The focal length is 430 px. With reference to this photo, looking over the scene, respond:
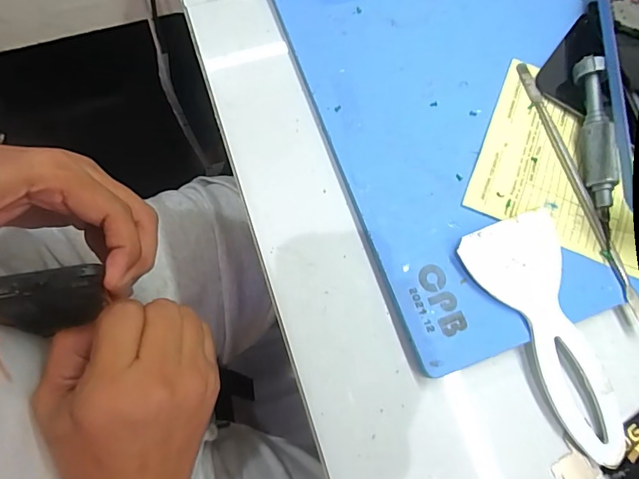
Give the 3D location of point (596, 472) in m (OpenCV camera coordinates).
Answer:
(0.136, 0.114, 0.211)

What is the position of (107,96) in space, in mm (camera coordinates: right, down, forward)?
(-272, -183, 551)

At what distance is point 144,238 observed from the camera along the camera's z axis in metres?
0.267

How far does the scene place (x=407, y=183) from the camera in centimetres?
24.0

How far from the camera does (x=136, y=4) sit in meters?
0.381

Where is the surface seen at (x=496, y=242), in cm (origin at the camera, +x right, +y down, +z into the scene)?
(9.2, 0.2, 22.4)

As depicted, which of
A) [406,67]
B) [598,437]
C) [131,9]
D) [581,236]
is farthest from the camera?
[131,9]

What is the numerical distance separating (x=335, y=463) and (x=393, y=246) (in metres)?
0.110

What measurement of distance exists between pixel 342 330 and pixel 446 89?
15.6 centimetres

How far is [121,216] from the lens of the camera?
9.76 inches

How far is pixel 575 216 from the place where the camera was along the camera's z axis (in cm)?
24.0

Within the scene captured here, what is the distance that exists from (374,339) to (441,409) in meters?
0.047

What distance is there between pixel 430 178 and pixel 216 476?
0.313m

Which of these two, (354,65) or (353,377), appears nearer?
(353,377)

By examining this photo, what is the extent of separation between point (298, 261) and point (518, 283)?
11.4 centimetres

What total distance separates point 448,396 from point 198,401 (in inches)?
5.41

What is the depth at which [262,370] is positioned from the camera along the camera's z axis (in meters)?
0.949

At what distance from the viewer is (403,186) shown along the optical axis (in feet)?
0.785

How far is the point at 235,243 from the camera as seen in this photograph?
412 mm

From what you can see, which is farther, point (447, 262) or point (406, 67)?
point (406, 67)

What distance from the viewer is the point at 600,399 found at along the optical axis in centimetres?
21.2

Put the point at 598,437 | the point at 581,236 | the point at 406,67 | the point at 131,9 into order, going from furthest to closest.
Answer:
the point at 131,9 > the point at 406,67 > the point at 581,236 > the point at 598,437

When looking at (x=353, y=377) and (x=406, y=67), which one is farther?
(x=406, y=67)
